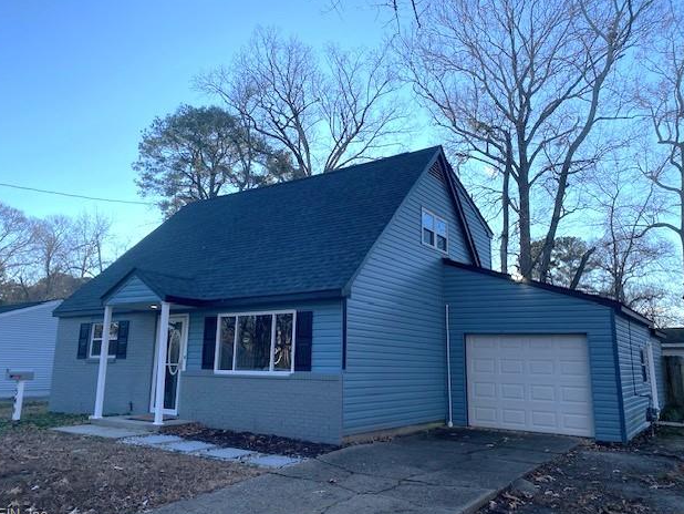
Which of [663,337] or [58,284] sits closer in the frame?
[663,337]

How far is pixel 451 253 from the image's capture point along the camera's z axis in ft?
46.7

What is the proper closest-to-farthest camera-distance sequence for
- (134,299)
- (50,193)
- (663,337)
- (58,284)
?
(134,299) → (663,337) → (50,193) → (58,284)

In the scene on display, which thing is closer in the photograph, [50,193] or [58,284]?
[50,193]

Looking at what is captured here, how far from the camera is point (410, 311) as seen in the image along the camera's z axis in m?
11.5

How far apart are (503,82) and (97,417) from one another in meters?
19.5

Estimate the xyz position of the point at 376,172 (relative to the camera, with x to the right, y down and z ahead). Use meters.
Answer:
(0.93, -2.27, 13.67)

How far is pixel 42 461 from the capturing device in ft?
23.3

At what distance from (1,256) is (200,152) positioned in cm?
2082

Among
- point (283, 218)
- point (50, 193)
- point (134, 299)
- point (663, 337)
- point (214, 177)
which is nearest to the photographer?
point (134, 299)

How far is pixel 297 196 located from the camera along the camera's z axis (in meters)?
14.6

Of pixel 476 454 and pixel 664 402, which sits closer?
pixel 476 454

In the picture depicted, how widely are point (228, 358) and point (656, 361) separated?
12932 mm

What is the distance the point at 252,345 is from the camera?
418 inches

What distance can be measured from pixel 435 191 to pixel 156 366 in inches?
335

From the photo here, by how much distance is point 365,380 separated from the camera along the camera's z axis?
31.9 feet

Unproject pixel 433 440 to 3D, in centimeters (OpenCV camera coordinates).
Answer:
(178, 357, 992)

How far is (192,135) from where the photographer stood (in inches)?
1071

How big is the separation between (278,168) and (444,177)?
1517cm

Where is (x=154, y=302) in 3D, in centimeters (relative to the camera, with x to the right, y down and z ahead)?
(-408, 100, 1103)

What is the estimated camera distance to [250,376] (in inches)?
407

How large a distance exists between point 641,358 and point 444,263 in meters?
5.59

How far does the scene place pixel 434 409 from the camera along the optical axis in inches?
468
